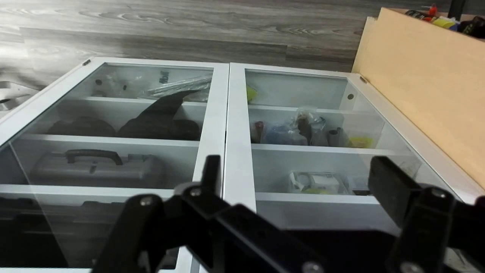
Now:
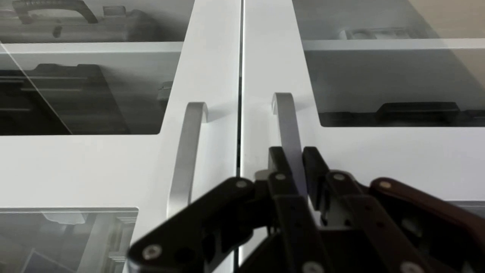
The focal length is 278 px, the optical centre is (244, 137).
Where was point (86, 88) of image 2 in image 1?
[116, 220]
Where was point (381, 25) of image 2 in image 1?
[317, 171]
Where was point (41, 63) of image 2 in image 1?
[87, 201]
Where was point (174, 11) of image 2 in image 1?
[176, 156]
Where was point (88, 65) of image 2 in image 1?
[118, 203]
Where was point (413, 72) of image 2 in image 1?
[329, 215]
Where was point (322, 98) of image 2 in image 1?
hidden
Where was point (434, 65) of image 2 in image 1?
[341, 211]
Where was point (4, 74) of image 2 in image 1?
[61, 209]
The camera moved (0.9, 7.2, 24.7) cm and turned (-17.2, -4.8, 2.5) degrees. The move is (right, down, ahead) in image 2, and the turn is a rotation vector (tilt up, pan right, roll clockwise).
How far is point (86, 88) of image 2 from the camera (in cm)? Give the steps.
In image 1: (116, 220)
Lens distortion: small
With the camera's turn undone = (116, 220) rotated by (17.2, 4.8, -2.5) degrees = (150, 137)
Parallax in x = 150 - 86 = 64 px
Pixels from centre = 150 - 244 = -94 px
Depth = (focal length · move right - pixels from centre · move ahead) / parallax = (278 · 0.9 - (-94) · 24.7) / 64 = (250.2 - (-2321.8)) / 64 = 2572 / 64 = 40.2 cm
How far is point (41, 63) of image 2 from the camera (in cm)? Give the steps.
In image 1: (87, 201)
Lens distortion: small
With the camera's turn undone = (87, 201) rotated by (17.2, 4.8, -2.5) degrees = (121, 121)
Parallax in x = 121 - 41 = 80 px
Pixels from centre = 121 - 244 = -123 px
Depth = (focal length · move right - pixels from centre · move ahead) / parallax = (278 · 0.9 - (-123) · 24.7) / 80 = (250.2 - (-3038.1)) / 80 = 3288.3 / 80 = 41.1 cm
